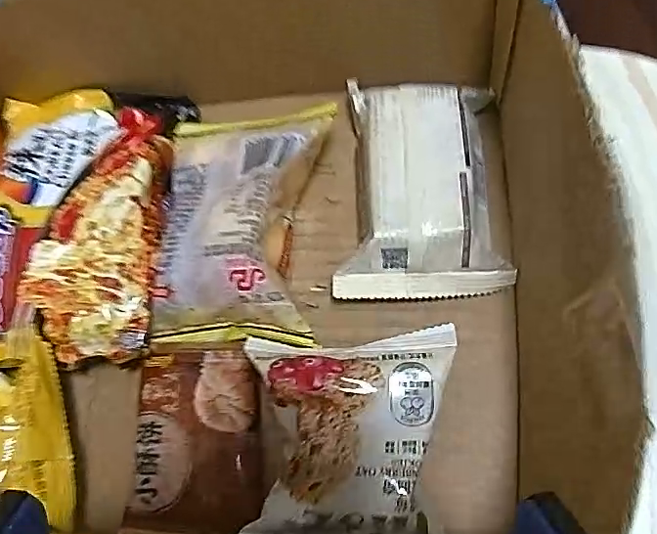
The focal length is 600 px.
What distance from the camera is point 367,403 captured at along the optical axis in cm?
21.8

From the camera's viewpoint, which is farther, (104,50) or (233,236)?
(104,50)

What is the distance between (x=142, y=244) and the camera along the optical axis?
270mm

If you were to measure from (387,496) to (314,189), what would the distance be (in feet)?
0.509

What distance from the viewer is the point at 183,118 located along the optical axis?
12.40 inches

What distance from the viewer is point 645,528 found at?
8.44 inches

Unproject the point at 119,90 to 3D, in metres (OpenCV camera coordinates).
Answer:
(-0.115, -0.102, 0.318)

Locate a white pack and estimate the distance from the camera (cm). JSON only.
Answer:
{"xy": [419, 194], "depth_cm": 25.6}

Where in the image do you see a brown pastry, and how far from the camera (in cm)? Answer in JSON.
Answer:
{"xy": [195, 438], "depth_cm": 24.3}

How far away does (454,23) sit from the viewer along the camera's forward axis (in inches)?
10.74

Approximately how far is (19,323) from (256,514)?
14.0 centimetres

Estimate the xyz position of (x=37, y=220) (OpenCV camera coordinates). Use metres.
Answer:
(-0.139, -0.025, 0.267)

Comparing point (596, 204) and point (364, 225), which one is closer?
point (596, 204)

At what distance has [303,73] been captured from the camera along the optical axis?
12.18 inches

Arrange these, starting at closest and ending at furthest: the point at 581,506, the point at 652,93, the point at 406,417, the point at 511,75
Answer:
1. the point at 581,506
2. the point at 406,417
3. the point at 511,75
4. the point at 652,93

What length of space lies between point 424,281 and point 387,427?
0.237 ft

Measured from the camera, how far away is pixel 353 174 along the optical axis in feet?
0.983

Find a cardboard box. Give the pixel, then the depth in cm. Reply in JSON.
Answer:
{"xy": [576, 291], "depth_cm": 19.1}

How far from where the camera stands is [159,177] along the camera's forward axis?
0.290m

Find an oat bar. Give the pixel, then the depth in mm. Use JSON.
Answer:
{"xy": [351, 419], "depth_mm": 215}

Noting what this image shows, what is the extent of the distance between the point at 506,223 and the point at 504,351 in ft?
0.199
